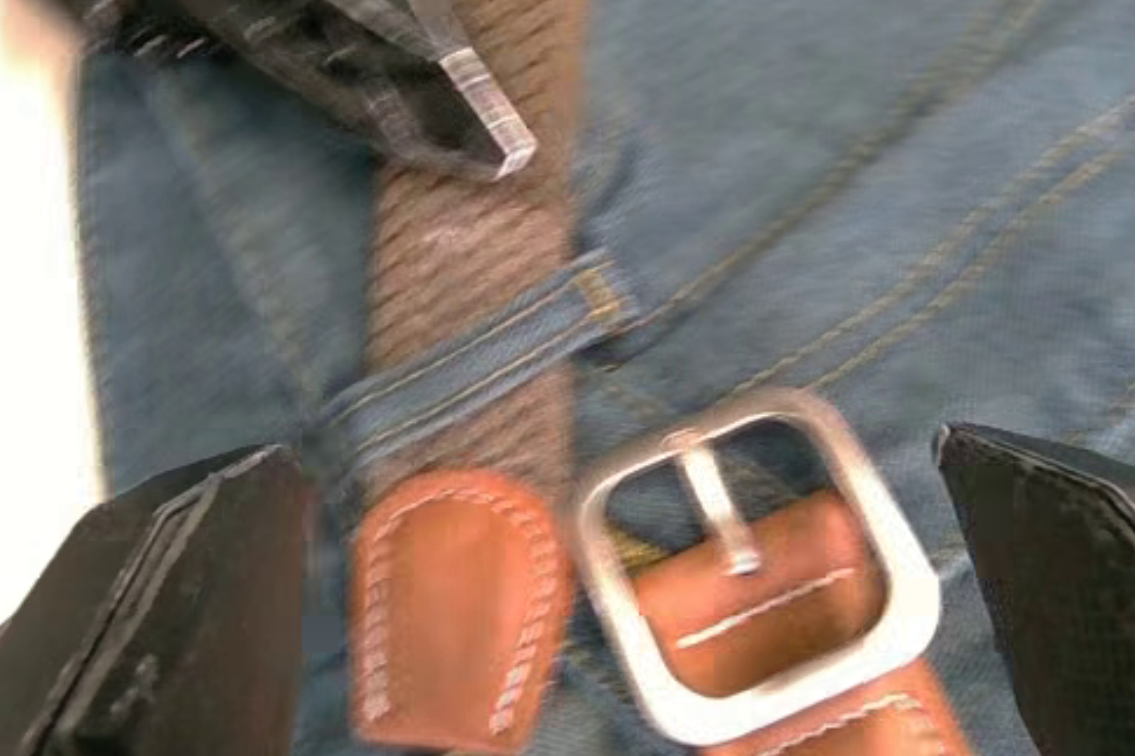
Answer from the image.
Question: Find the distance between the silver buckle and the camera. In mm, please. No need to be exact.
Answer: 121 millimetres

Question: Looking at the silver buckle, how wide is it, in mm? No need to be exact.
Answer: 46 millimetres

